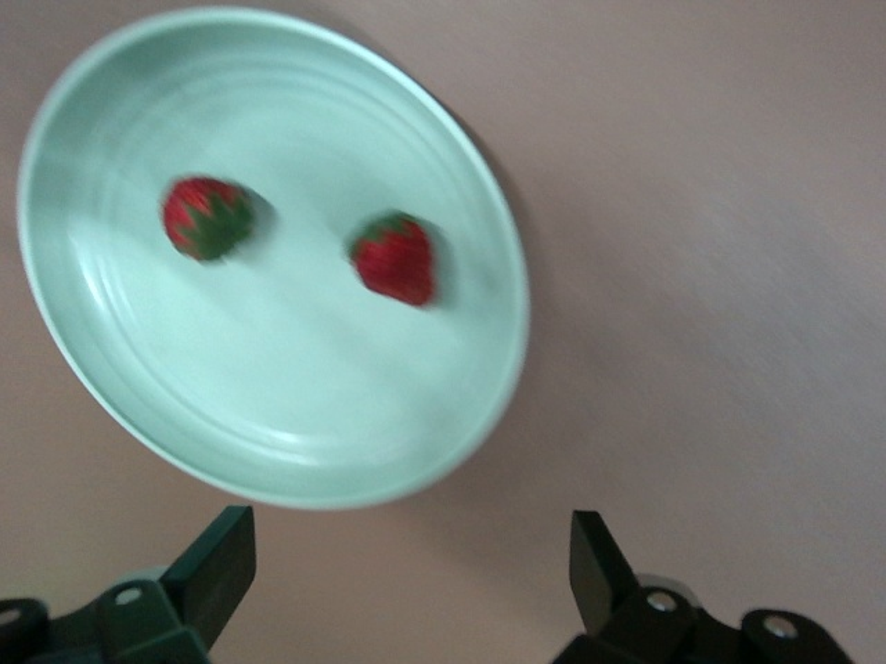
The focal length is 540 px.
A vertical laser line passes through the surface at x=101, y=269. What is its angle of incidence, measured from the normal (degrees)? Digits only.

29

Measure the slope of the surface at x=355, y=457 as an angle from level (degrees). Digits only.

43

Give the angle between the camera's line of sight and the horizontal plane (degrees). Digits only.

64

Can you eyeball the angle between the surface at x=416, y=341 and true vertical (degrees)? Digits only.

86

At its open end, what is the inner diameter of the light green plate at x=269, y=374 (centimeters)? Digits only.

19

